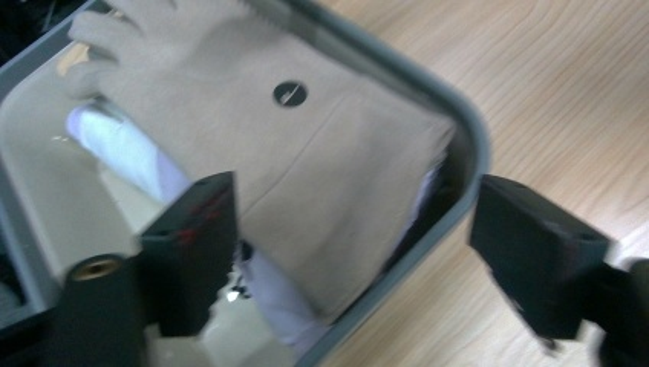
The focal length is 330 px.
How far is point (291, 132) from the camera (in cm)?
13.9
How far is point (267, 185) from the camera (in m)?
0.133
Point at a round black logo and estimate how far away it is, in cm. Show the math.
Location: (290, 94)
Opposite edges: (274, 94), (306, 94)
Apparent span = 306 - 274 = 32 px
True span ≈ 1.4 cm
Distance from the camera = focal length · true span / apparent span = 330 · 1.4 / 32 = 14.4 cm
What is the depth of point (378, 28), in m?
0.275
